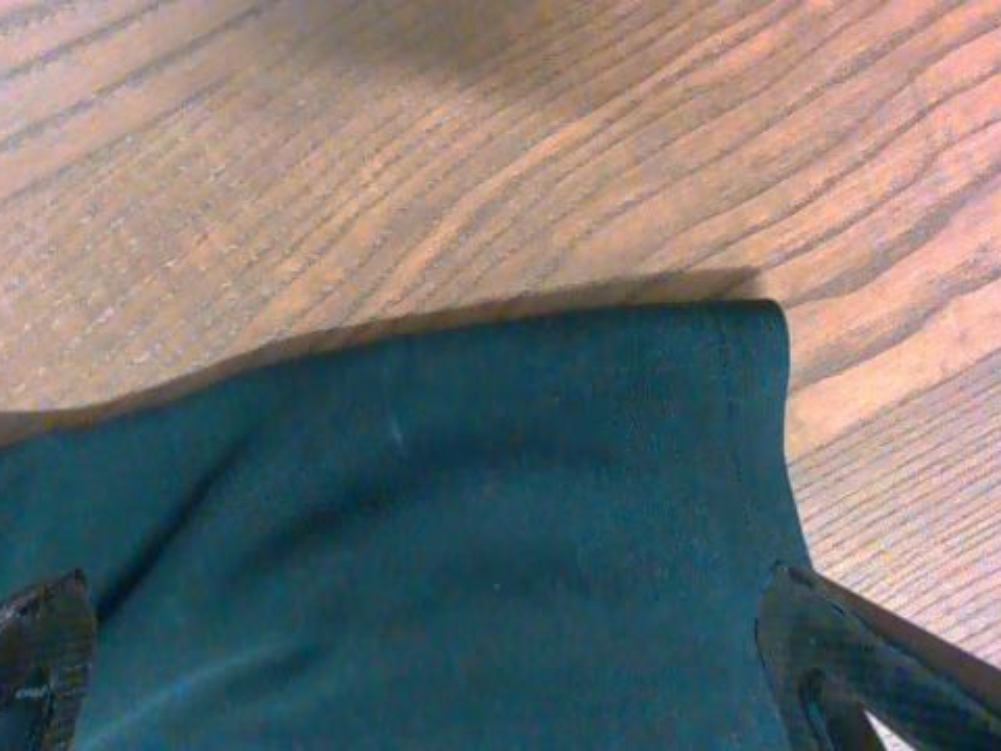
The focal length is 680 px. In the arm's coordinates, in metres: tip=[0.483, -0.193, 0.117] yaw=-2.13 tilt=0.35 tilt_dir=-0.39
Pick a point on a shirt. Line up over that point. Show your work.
Shirt: pixel (426, 480)
Where the gripper would land: (445, 448)
Gap right in the picture ~ -0.006 m
Gap up in the picture ~ -0.011 m
Picture right, in the arm's axes = (cos(yaw), sin(yaw)) = (cos(-2.13), sin(-2.13)) = (-0.531, -0.848)
Picture up, in the arm's axes = (-sin(yaw), cos(yaw)) = (0.848, -0.531)
Move = gap right * picture right + gap up * picture up = -0.006 * (-0.531, -0.848) + (-0.011) * (0.848, -0.531) = (-0.006, 0.011) m
New position = tip + move = (0.483, -0.193) + (-0.006, 0.011) = (0.477, -0.182) m
Distance to move = sqrt((-0.006)**2 + 0.011**2) = 0.013 m
Lined up before the move (within 0.02 m)? 0.013 < 0.02, so yes
